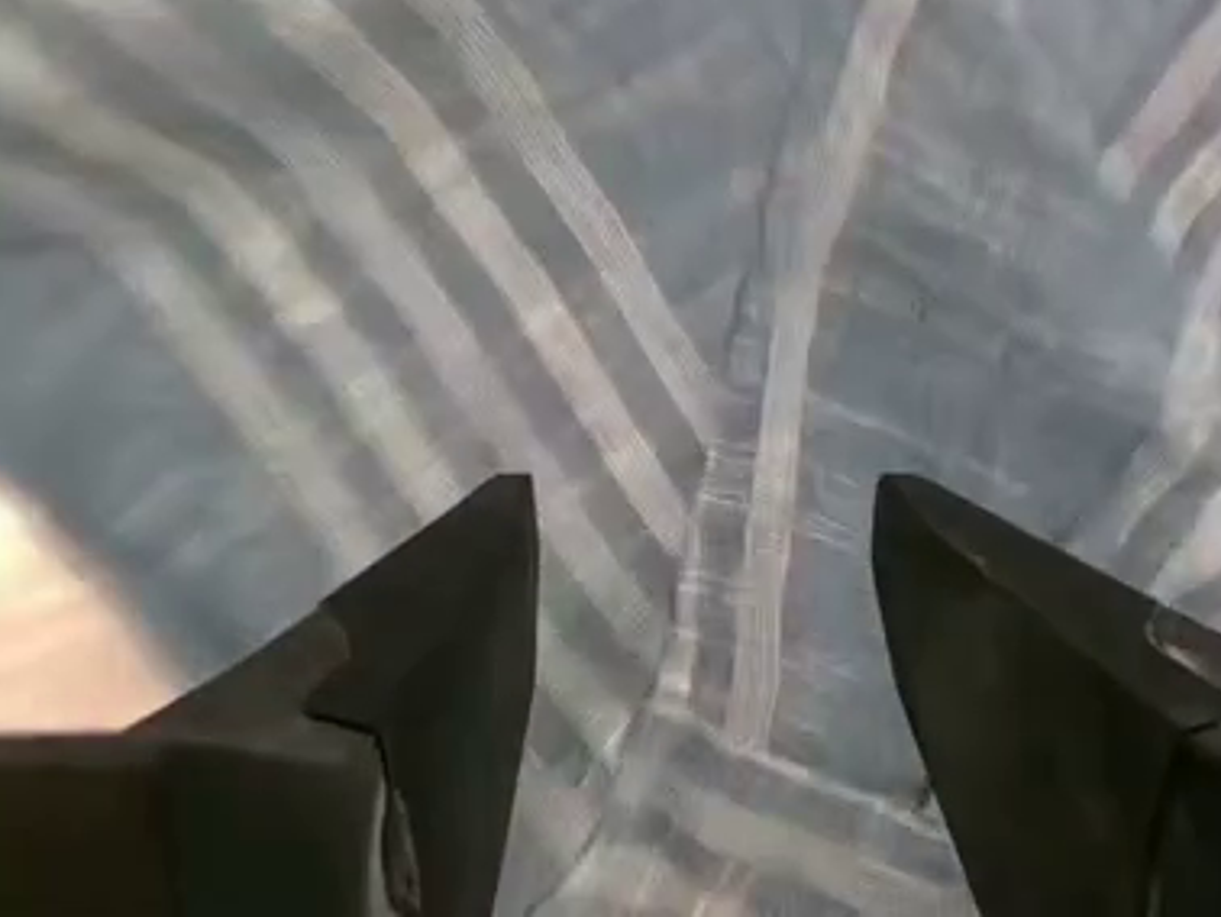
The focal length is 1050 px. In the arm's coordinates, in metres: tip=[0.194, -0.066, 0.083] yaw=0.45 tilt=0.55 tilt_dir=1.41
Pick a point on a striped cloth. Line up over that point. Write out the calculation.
Striped cloth: pixel (705, 137)
Where the gripper would land: (513, 493)
Gap right in the image ≈ 0.038 m
Gap up in the image ≈ 0.068 m
Image right, in the arm's axes = (cos(yaw), sin(yaw)) = (cos(0.45), sin(0.45)) = (0.900, 0.435)
Image up, in the arm's axes = (-sin(yaw), cos(yaw)) = (-0.435, 0.900)
Move = gap right × image right + gap up × image up = 0.038 × (0.900, 0.435) + 0.068 × (-0.435, 0.900) = (0.005, 0.078) m
Goal = tip + move = (0.194, -0.066) + (0.005, 0.078) = (0.199, 0.012) m
Distance to move = √(0.005² + 0.078²) = 0.078 m
Lined up before moving (within 0.02 m)? 0.078 ≥ 0.02, so no
